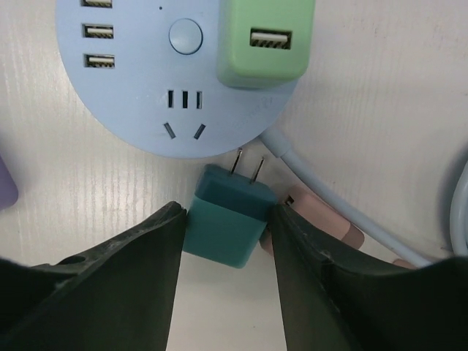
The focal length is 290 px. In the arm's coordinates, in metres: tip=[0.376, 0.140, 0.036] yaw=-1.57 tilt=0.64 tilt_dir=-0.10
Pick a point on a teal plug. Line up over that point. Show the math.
Teal plug: at (231, 206)
Spot straight below the gripper: (227, 209)
Error right in the image ≈ 0.002 m
Error up in the image ≈ 0.004 m
Image right, in the arm's axes = (cos(yaw), sin(yaw)) = (cos(-1.57), sin(-1.57)) = (0.001, -1.000)
Image up, in the arm's axes = (-sin(yaw), cos(yaw)) = (1.000, 0.001)
Move = error right × image right + error up × image up = 0.002 × (0.001, -1.000) + 0.004 × (1.000, 0.001) = (0.004, -0.002) m
New position = tip + move = (0.376, 0.140) + (0.004, -0.002) = (0.380, 0.138) m
Length of the move = √(0.004² + (-0.002)²) = 0.004 m
Lined up already (within 0.02 m)? 0.004 < 0.02, so yes
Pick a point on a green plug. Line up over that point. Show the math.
Green plug: at (265, 34)
Spot straight below the gripper: (227, 209)
Error right in the image ≈ 0.008 m
Error up in the image ≈ 0.073 m
Image right, in the arm's axes = (cos(yaw), sin(yaw)) = (cos(-1.57), sin(-1.57)) = (0.001, -1.000)
Image up, in the arm's axes = (-sin(yaw), cos(yaw)) = (1.000, 0.001)
Move = error right × image right + error up × image up = 0.008 × (0.001, -1.000) + 0.073 × (1.000, 0.001) = (0.073, -0.008) m
New position = tip + move = (0.376, 0.140) + (0.073, -0.008) = (0.449, 0.132) m
Length of the move = √(0.073² + (-0.008)²) = 0.073 m
Lined up already (within 0.02 m)? 0.073 ≥ 0.02, so no
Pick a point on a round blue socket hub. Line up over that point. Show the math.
Round blue socket hub: at (151, 88)
Spot straight below the gripper: (227, 209)
Error right in the image ≈ -0.034 m
Error up in the image ≈ 0.060 m
Image right, in the arm's axes = (cos(yaw), sin(yaw)) = (cos(-1.57), sin(-1.57)) = (0.001, -1.000)
Image up, in the arm's axes = (-sin(yaw), cos(yaw)) = (1.000, 0.001)
Move = error right × image right + error up × image up = -0.034 × (0.001, -1.000) + 0.060 × (1.000, 0.001) = (0.060, 0.034) m
New position = tip + move = (0.376, 0.140) + (0.060, 0.034) = (0.436, 0.174) m
Length of the move = √(0.060² + 0.034²) = 0.069 m
Lined up already (within 0.02 m)? 0.069 ≥ 0.02, so no
